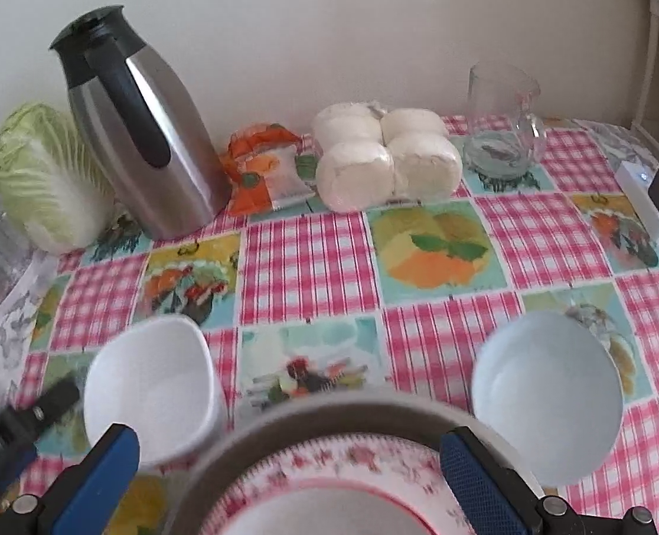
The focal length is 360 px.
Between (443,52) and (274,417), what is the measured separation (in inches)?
19.80

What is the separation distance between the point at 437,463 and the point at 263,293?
212 millimetres

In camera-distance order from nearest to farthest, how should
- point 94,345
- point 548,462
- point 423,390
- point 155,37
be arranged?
1. point 548,462
2. point 423,390
3. point 94,345
4. point 155,37

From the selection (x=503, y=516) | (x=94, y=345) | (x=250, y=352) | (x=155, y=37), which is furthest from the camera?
(x=155, y=37)

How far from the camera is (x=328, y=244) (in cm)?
34.6

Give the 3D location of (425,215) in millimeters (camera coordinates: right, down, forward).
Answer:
(96, -53, 355)

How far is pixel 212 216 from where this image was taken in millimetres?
402

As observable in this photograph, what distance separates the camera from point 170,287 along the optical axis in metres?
0.348

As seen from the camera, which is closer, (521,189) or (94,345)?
(94,345)

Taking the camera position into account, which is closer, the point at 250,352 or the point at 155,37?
the point at 250,352

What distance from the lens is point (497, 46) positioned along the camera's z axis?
16.63 inches

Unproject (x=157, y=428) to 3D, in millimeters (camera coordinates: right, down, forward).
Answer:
(-140, 130, 252)

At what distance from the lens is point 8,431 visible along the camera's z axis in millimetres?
101

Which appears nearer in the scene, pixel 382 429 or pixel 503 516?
pixel 503 516

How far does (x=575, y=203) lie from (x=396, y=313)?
26.4cm

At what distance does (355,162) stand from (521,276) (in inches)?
7.10

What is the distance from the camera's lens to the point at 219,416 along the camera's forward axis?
217 mm

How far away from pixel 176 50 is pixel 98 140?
19.1 centimetres

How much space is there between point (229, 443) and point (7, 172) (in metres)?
0.379

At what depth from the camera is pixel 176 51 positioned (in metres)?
0.394

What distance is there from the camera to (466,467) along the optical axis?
0.086 m

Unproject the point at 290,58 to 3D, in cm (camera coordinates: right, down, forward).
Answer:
(-4.4, -28.5, 43.3)

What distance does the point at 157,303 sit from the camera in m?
0.336
